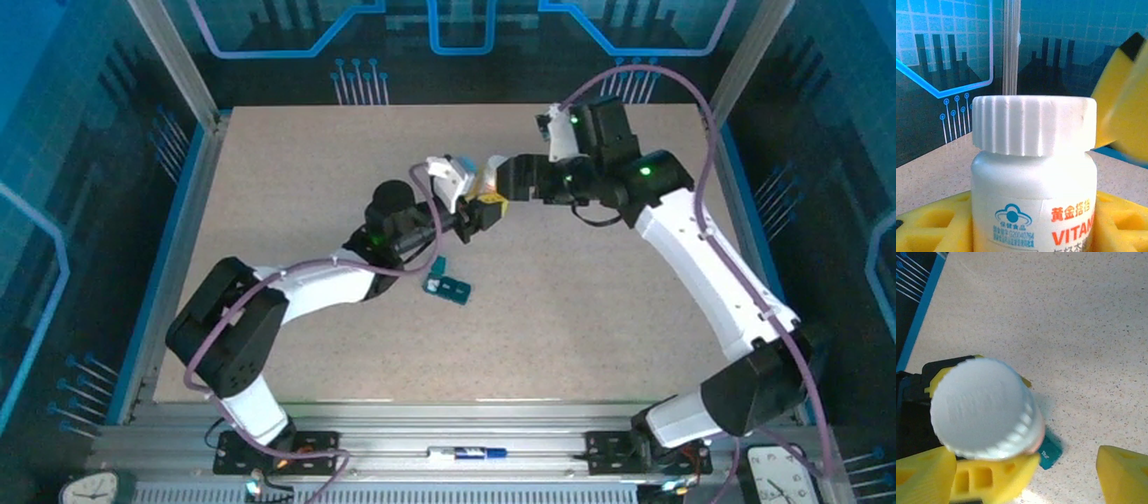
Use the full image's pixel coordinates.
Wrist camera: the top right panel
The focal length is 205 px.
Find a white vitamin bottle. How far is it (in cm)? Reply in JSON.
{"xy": [1033, 183], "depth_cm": 5.2}
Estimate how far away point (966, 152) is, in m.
0.567
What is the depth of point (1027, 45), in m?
0.684
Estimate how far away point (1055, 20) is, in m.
0.608
